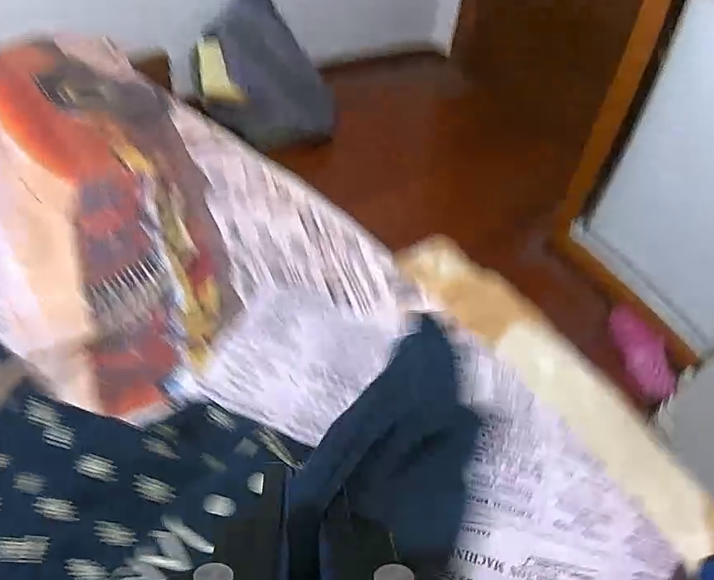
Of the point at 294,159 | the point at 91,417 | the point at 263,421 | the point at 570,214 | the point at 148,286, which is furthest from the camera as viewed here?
the point at 294,159

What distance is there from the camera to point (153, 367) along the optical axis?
0.867ft

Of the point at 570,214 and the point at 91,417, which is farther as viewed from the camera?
the point at 570,214

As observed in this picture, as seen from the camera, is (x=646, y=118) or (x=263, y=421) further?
(x=646, y=118)

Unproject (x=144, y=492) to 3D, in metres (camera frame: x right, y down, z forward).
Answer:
(-0.084, 0.080, 0.176)

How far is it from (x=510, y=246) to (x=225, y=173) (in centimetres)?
93.6

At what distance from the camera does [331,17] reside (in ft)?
4.956

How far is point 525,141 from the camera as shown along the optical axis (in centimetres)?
162.8

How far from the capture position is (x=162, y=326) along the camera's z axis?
294 millimetres

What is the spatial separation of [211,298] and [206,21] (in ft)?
4.078

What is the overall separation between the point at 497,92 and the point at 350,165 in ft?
2.856

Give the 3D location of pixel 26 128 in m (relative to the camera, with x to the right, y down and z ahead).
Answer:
(-0.298, -0.162, 0.378)

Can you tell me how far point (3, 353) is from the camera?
0.725 feet

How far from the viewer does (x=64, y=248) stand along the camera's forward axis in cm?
33.0

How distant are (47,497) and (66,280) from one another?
0.639 ft

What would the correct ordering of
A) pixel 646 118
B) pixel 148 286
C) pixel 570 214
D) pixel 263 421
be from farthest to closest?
pixel 570 214
pixel 646 118
pixel 148 286
pixel 263 421

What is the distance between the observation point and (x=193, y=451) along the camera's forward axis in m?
0.197

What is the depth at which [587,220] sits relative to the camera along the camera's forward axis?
115.5 cm

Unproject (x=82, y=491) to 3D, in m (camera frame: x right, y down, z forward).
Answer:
(-0.108, 0.078, 0.167)

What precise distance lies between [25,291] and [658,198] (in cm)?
116.2

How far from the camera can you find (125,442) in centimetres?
18.8

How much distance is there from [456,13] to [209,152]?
5.781 feet

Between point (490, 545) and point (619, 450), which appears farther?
point (619, 450)
